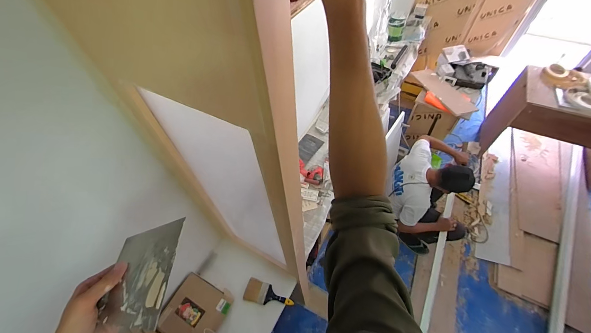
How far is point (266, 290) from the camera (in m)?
1.28
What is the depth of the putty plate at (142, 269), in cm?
34.4
